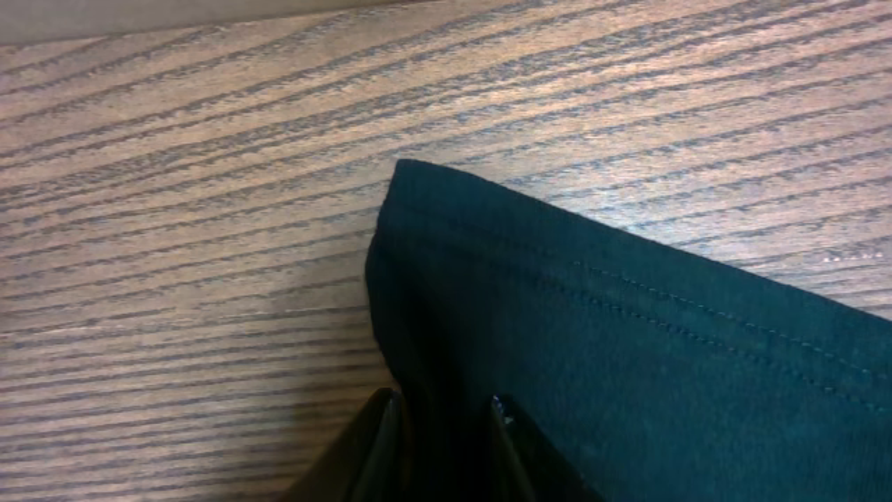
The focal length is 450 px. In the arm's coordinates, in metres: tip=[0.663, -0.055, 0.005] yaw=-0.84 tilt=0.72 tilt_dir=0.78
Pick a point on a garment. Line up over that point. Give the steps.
Garment: pixel (694, 375)
Spot straight below the gripper: (443, 411)
Gap right in the picture ≈ 0.055 m
Gap up in the picture ≈ 0.007 m
Picture right, in the arm's axes = (cos(yaw), sin(yaw)) = (cos(-0.84), sin(-0.84)) = (0.667, -0.745)
Picture up, in the arm's axes = (-sin(yaw), cos(yaw)) = (0.745, 0.667)
Move = gap right × picture right + gap up × picture up = 0.055 × (0.667, -0.745) + 0.007 × (0.745, 0.667) = (0.042, -0.036) m
Target = tip + move = (0.663, -0.055) + (0.042, -0.036) = (0.705, -0.091) m
Distance to move = √(0.042² + (-0.036)²) = 0.055 m
Lined up before moving (within 0.02 m)? 0.055 ≥ 0.02, so no
